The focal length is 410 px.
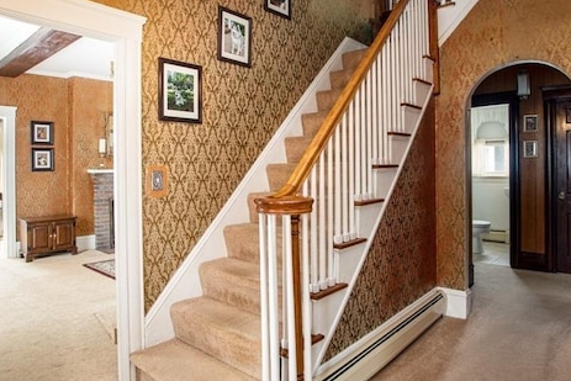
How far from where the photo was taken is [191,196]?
2.67 m

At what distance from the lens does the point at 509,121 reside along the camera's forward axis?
16.3 ft

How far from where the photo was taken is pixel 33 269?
17.3 feet

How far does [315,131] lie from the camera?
11.1 feet

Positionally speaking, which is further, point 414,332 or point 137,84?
point 414,332

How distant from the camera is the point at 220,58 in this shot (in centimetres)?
280

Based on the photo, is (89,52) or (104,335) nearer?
(104,335)

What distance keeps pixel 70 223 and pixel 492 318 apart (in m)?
5.53

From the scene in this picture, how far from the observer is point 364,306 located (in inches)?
99.2

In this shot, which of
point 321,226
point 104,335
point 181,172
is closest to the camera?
point 321,226

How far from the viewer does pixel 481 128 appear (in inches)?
272

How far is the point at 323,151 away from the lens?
6.72 ft

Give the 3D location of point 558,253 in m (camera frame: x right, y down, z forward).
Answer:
(3.26, 0.75, 4.73)

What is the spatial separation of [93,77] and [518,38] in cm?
578

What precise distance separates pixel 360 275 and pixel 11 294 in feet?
12.2

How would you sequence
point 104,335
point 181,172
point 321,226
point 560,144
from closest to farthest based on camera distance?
point 321,226, point 181,172, point 104,335, point 560,144

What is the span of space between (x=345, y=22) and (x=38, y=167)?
487 centimetres

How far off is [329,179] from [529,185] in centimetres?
384

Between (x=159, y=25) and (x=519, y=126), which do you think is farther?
(x=519, y=126)

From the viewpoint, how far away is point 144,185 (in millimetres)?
2406

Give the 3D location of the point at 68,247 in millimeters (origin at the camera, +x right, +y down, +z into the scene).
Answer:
(-3126, 814, 6013)

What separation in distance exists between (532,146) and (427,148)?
224cm

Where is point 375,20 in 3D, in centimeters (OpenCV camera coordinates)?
(104, -197, 461)
